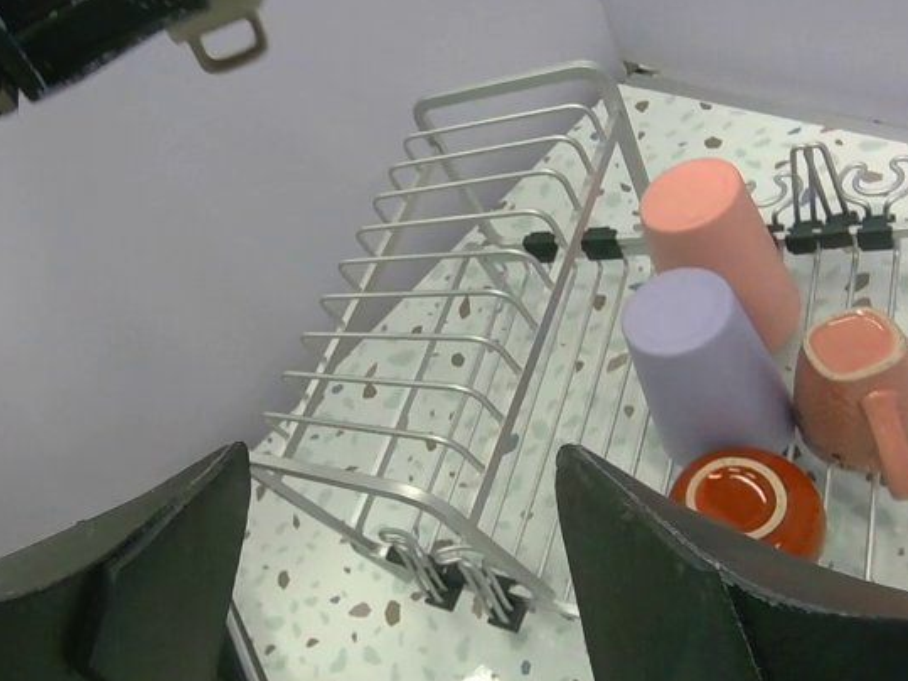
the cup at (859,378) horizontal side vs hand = Right
